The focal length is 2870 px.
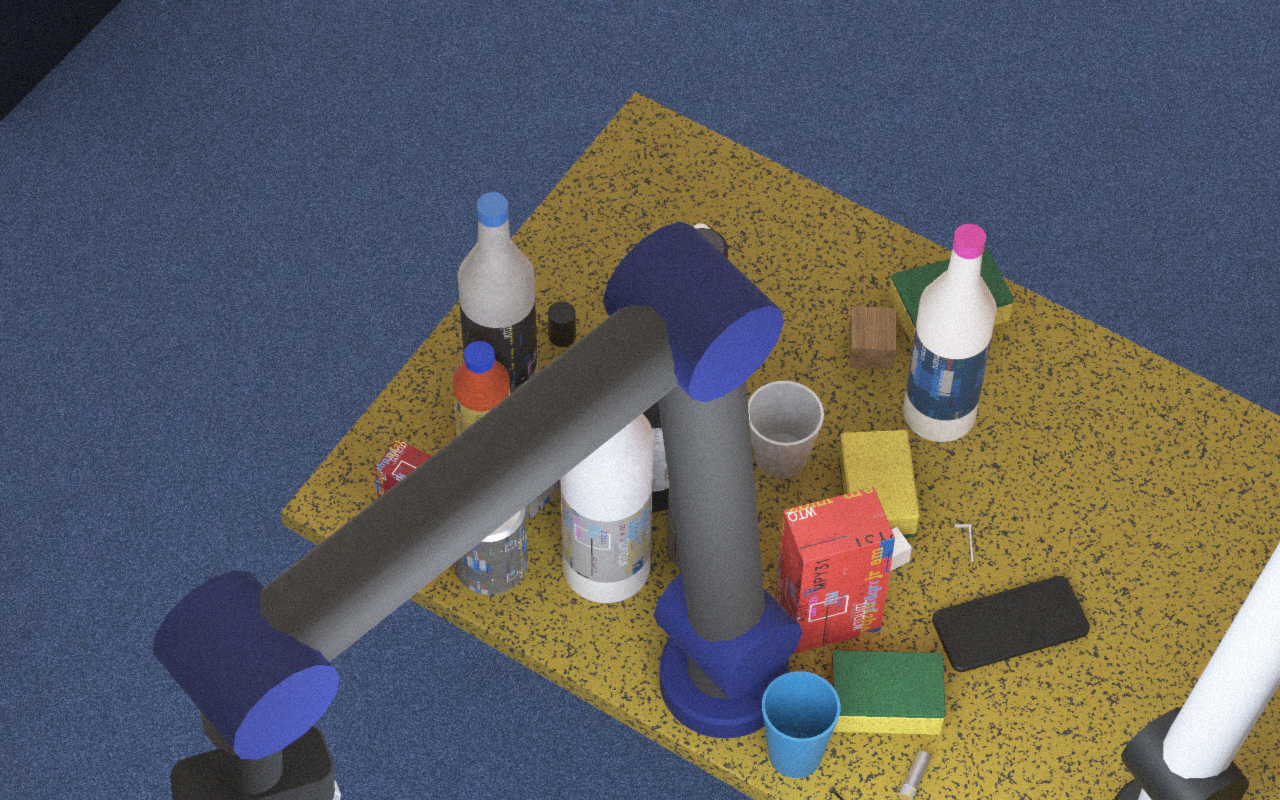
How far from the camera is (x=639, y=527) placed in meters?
2.763

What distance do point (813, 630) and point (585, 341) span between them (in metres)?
0.695

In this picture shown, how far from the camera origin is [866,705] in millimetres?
2750

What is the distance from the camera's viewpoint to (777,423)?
2.954 m

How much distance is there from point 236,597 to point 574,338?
3.154 ft

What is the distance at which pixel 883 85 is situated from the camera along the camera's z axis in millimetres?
4171

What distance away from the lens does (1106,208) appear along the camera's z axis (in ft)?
13.284

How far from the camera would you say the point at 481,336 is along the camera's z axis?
9.435 ft

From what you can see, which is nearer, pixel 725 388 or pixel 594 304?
pixel 725 388

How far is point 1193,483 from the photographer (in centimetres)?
294.1

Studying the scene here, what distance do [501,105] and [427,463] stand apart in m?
2.033

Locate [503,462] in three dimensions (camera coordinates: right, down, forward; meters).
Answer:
(-0.102, 0.047, 2.151)

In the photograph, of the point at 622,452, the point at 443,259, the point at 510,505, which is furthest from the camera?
the point at 443,259

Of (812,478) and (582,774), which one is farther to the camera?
(582,774)

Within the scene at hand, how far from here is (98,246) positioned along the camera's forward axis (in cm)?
399.4

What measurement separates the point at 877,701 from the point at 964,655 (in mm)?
118

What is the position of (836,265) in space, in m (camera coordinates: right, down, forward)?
(0.212, -0.145, 3.092)

